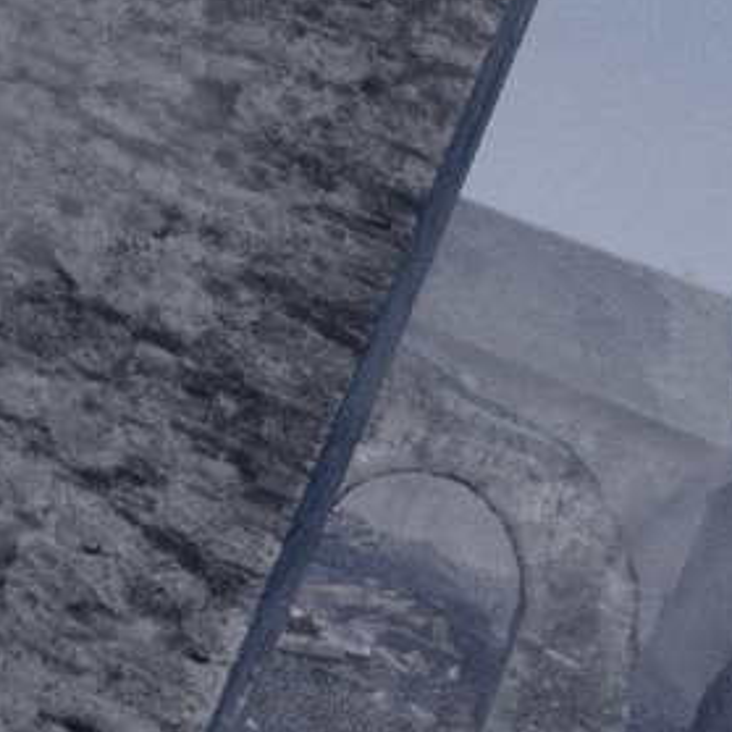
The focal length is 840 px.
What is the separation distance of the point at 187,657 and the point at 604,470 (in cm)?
2822

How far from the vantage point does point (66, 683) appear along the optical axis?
3.31 m

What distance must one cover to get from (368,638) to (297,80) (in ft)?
40.0

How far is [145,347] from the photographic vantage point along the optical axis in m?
3.38

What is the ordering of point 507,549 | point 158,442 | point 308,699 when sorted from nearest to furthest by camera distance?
point 158,442, point 308,699, point 507,549

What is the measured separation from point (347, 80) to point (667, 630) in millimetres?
21525

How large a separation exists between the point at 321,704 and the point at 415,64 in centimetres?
803

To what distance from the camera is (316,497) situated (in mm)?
4183

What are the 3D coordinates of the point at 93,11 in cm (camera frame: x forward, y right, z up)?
(347, -123, 158)

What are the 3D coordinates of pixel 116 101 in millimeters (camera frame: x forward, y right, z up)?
(3445, -1089, 1154)

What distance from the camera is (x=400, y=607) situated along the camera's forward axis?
15.7m

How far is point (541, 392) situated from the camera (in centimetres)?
3034

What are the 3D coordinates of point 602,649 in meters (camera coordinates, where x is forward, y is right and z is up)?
(11.42, 2.87, -3.40)

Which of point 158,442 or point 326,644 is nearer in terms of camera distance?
point 158,442

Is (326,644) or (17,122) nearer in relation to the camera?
(17,122)

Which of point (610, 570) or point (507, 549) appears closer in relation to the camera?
point (610, 570)

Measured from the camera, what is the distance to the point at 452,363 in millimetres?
30493

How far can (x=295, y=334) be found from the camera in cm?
336

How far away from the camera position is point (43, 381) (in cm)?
338

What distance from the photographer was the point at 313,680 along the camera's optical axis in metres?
10.1

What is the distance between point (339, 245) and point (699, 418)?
29334 mm

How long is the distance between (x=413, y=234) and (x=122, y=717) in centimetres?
215

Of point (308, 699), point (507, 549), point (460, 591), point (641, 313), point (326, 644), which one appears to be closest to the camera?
point (308, 699)
